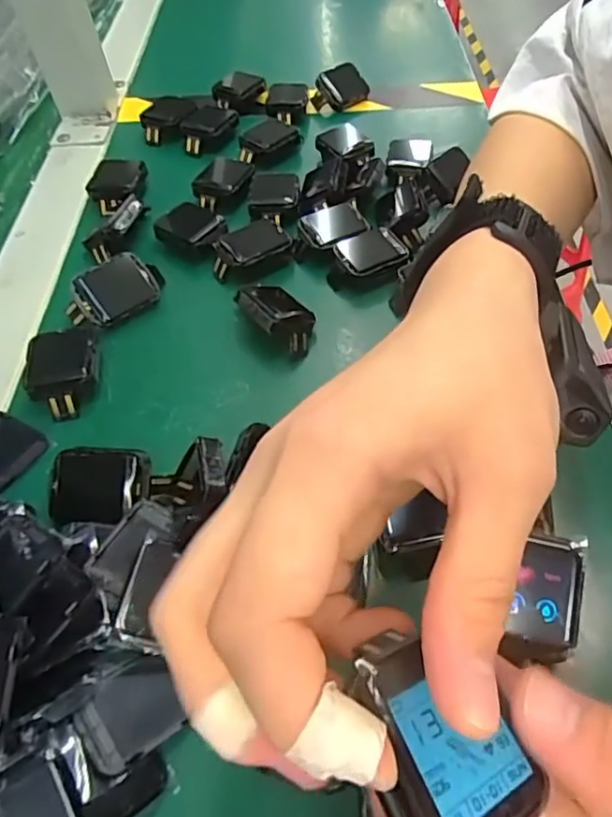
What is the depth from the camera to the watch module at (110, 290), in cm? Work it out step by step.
Opposite edges: (69, 315), (156, 269)
Actual size across the line of sight ≈ 5.6 cm
Size in the image = √((156 - 69)² + (315 - 269)²) = 98 px
Focal length ≈ 600 px
Distance from the camera = focal length · actual size / size in the image = 600 · 5.6 / 98 = 34.3 cm
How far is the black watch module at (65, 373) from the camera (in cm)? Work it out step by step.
Opposite edges: (61, 330), (60, 421)
Actual size across the line of sight ≈ 4.6 cm
Size in the image = √((61 - 60)² + (421 - 330)²) = 91 px
Distance from the camera = focal length · actual size / size in the image = 600 · 4.6 / 91 = 30.3 cm
